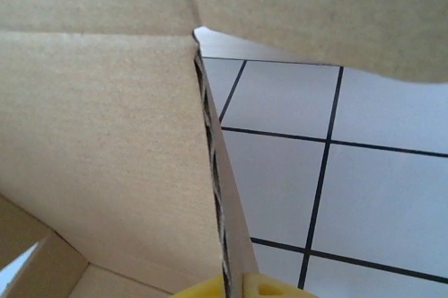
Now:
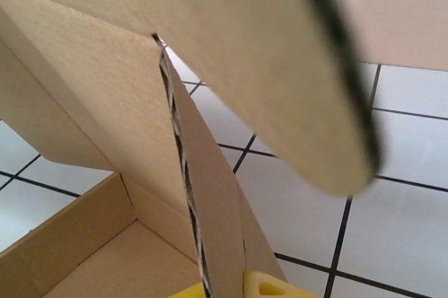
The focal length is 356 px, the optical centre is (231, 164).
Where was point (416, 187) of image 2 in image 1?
[380, 275]
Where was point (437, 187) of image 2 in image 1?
[407, 273]
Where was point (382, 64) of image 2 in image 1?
[344, 68]
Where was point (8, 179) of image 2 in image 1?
out of view
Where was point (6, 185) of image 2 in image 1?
out of view
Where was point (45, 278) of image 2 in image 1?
out of view
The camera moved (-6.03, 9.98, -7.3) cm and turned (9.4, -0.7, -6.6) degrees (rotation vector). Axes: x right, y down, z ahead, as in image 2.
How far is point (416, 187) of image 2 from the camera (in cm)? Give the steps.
Match in image 1: (380, 275)
Lens distortion: small
Corrected for the turn = (380, 275) rotated by (-9.4, 0.7, 6.6) degrees = (378, 362)
Parallax in y = 362 - 187 = 175 px
Pixels from centre = 362 - 164 = 198 px
Depth = (focal length * move down - pixels from centre * move ahead) / parallax = (356 * 9.98 - 198 * (-7.3)) / 175 = (3552.88 - (-1445.4)) / 175 = 4998.28 / 175 = 28.6 cm
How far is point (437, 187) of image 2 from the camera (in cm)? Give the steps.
Match in image 1: (407, 273)
Lens distortion: small
Corrected for the turn = (407, 273) rotated by (-9.4, 0.7, 6.6) degrees = (407, 364)
Parallax in y = 364 - 187 = 177 px
Pixels from centre = 364 - 164 = 200 px
Depth = (focal length * move down - pixels from centre * move ahead) / parallax = (356 * 9.98 - 200 * (-7.3)) / 177 = (3552.88 - (-1460)) / 177 = 5012.88 / 177 = 28.3 cm
